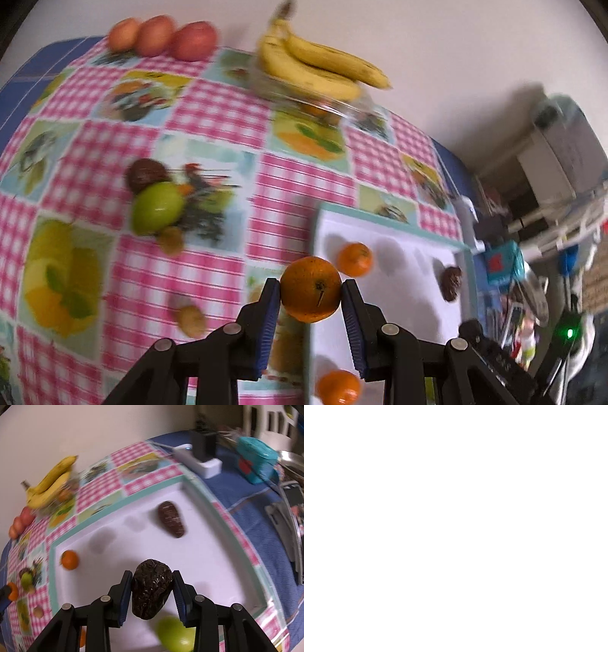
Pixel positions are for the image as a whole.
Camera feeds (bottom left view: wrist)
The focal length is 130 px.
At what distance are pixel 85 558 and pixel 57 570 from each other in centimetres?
7.6

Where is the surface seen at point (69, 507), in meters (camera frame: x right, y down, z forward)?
(-0.221, -0.061, 0.297)

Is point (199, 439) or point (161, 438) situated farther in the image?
point (161, 438)

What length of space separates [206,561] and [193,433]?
0.225m

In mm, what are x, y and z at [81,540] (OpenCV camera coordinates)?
(-136, 21, 228)

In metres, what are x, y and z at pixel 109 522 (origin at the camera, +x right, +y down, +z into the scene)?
(-0.077, -0.012, 0.231)

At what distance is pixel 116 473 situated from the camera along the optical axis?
32.0 cm

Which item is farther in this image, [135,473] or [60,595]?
[135,473]

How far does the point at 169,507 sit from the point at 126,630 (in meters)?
0.181

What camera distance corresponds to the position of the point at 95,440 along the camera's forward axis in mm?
350

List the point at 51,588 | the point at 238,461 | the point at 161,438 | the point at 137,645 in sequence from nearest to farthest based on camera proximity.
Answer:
the point at 137,645
the point at 51,588
the point at 238,461
the point at 161,438

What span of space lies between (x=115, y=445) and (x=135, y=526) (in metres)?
0.363

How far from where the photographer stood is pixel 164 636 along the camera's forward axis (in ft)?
0.316

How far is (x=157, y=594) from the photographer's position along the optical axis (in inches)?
3.69

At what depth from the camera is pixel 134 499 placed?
0.712 feet

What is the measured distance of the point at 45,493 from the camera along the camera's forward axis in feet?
0.911

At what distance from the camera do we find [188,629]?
0.097 meters

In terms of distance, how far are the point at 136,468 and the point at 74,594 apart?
0.993ft

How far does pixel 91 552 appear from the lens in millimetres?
209

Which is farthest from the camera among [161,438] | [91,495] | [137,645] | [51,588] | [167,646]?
[161,438]

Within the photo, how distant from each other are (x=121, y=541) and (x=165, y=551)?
0.072m

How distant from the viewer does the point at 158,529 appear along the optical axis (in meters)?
0.199

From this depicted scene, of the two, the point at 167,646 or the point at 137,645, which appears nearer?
the point at 167,646
